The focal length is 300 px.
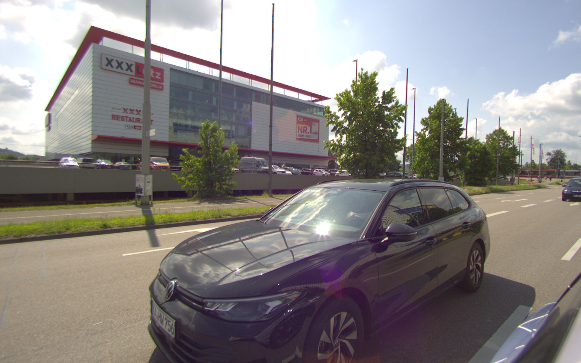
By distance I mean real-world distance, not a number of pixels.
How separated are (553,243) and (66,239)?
11.2 metres

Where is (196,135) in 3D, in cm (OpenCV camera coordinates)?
(-490, -219, 1627)

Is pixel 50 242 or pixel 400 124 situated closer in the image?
pixel 50 242

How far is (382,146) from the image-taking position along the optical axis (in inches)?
965

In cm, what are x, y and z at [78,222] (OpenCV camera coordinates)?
(-569, 116, 821)

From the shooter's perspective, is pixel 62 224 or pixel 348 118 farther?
pixel 348 118

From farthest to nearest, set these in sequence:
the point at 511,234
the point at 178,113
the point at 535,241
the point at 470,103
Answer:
the point at 178,113 > the point at 470,103 > the point at 511,234 > the point at 535,241

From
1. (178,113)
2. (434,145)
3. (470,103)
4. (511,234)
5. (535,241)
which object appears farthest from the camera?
(178,113)

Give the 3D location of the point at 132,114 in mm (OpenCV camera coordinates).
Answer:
(-34015, -13466, 66213)

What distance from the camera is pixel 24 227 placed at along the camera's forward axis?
750cm

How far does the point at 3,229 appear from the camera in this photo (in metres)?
7.23

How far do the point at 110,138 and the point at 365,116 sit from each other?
2092 inches

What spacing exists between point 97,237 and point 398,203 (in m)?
7.31

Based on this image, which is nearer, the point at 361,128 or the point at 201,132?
the point at 201,132

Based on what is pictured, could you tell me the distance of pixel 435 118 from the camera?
36252 millimetres

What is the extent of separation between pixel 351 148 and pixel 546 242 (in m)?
20.1

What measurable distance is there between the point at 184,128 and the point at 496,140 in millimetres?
66290

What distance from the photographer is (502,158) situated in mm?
52536

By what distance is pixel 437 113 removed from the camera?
3582 cm

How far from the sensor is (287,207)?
149 inches

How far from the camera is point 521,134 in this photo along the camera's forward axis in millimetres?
62475

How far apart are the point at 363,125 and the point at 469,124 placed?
22.8 m

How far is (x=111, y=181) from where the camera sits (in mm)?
17233
